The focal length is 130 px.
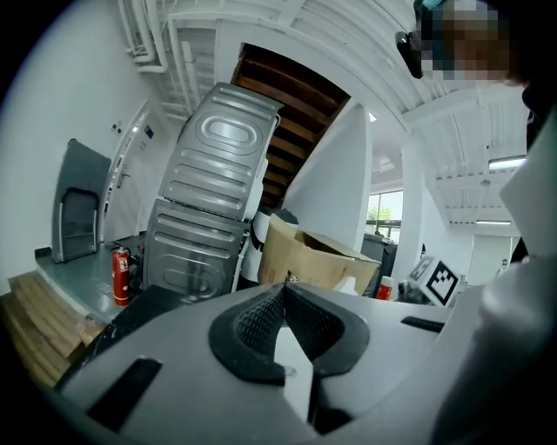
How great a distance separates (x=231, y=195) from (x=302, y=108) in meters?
1.402

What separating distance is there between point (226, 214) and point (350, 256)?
675 millimetres

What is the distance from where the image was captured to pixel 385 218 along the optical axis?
4.147 m

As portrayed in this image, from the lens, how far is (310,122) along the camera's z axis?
137.5 centimetres

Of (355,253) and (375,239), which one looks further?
(375,239)

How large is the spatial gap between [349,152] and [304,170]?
99.5 cm

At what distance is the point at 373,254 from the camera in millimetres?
1153

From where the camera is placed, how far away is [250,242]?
1385 millimetres

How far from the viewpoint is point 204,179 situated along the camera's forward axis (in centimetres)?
60.0

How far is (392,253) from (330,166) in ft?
4.473

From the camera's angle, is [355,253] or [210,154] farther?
[355,253]

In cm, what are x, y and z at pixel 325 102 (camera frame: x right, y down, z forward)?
(52.2, -136.6, 115.0)

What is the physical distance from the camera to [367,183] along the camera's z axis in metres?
0.964

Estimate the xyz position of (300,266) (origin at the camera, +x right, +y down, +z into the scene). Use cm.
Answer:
(8.3, 18.6, 51.7)

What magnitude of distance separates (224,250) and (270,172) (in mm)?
1713

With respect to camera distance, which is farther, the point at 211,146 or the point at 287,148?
the point at 287,148

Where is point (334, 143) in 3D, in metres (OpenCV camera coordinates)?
(0.683, -0.976, 1.445)

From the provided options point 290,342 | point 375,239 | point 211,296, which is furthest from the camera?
point 375,239

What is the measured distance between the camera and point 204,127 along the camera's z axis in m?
0.572

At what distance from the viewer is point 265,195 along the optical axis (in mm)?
2468

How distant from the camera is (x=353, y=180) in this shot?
1061mm

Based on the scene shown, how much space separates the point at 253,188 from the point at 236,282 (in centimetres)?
54.0

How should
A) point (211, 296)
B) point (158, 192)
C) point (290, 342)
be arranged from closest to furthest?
1. point (290, 342)
2. point (158, 192)
3. point (211, 296)
